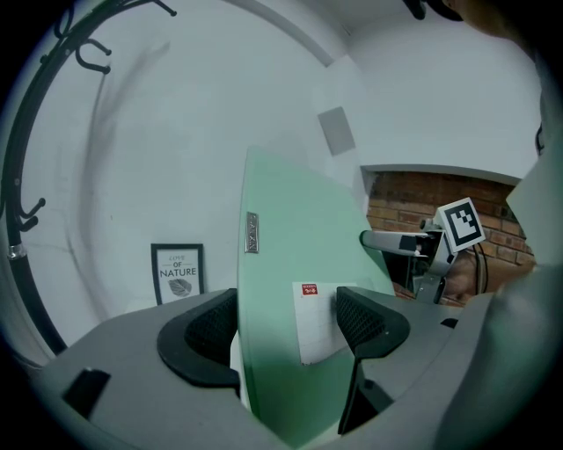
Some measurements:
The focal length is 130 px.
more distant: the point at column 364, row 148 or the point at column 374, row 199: point at column 374, row 199
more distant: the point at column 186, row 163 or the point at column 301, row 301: point at column 186, row 163
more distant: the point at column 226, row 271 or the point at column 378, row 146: point at column 378, row 146
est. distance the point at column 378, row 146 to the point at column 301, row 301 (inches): 29.7
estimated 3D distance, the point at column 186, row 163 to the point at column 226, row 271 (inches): 14.9
